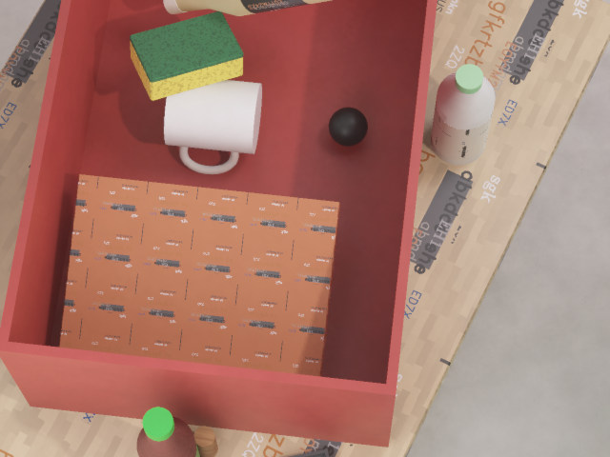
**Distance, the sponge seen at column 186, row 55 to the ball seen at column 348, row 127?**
Approximately 0.21 m

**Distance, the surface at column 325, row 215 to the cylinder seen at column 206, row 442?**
Approximately 0.28 m

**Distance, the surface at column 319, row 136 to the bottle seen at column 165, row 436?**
Approximately 0.49 m

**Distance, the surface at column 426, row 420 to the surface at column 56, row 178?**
Approximately 1.01 m

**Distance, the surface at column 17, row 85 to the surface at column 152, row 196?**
Approximately 0.28 m

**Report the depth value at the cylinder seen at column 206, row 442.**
Approximately 1.91 m

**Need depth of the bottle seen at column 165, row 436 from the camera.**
Approximately 1.75 m

